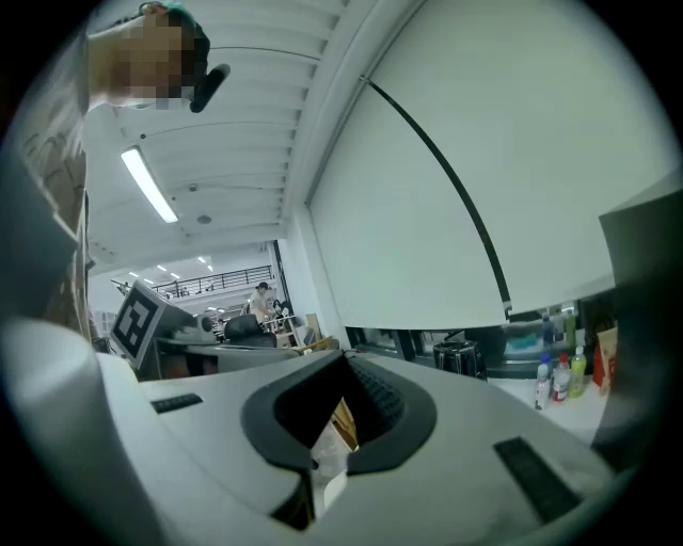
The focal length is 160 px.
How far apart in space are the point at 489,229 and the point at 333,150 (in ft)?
4.98

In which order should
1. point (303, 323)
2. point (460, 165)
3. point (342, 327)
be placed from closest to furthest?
1. point (460, 165)
2. point (342, 327)
3. point (303, 323)

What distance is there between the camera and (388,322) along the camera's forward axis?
1.17 metres

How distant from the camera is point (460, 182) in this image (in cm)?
56.6

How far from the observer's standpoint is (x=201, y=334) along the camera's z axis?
0.14 m

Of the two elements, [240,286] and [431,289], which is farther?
[240,286]

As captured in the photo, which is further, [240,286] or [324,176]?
[240,286]

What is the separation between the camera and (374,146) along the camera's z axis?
37.15 inches

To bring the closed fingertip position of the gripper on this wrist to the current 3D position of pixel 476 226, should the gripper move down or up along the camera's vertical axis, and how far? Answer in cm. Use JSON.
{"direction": "up", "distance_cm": 24.2}

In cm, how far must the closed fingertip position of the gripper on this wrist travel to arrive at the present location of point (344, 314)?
178.5

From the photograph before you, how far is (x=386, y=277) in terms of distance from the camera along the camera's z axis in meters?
1.12

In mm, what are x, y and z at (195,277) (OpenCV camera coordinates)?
(-4980, 218, 4349)

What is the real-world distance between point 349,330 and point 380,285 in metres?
1.03

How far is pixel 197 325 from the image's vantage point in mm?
143

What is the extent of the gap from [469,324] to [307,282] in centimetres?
189.6

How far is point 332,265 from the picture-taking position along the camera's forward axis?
1865 mm

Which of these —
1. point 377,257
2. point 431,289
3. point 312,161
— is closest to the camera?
point 431,289

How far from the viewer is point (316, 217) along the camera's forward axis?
2043mm

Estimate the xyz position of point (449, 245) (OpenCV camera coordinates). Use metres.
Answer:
(0.505, -0.121, 0.682)

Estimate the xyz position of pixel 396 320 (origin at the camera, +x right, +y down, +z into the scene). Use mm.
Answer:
(380, 351, 1097)

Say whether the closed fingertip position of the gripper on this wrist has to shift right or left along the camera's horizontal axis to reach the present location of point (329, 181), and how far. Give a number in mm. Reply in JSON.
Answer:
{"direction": "left", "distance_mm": 141}

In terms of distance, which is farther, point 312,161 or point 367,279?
point 312,161

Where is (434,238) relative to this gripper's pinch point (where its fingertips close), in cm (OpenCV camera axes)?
(47.0, -22.0, 63.9)

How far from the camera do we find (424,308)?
876 mm

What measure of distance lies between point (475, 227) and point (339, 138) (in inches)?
54.57

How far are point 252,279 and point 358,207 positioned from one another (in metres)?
4.82
